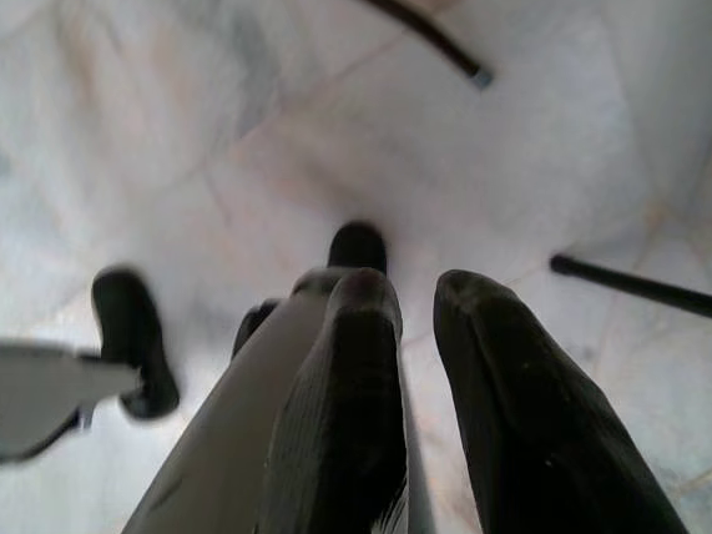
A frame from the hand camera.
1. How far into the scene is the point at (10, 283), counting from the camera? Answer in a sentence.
In this image, the depth of the point at (10, 283) is roughly 655 millimeters.
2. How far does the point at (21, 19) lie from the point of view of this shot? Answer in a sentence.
From the lens, the point at (21, 19) is about 633 millimeters away.
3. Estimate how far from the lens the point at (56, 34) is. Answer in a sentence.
The point at (56, 34) sits 631 millimeters from the camera.
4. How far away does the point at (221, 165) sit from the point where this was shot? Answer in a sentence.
From the viewpoint of this photo, the point at (221, 165) is 627 millimeters away.
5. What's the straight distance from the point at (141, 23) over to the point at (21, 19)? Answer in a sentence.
The point at (141, 23) and the point at (21, 19) are 156 millimeters apart.
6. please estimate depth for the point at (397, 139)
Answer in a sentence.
The point at (397, 139) lies at roughly 612 millimeters from the camera.
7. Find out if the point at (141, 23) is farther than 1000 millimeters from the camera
No.
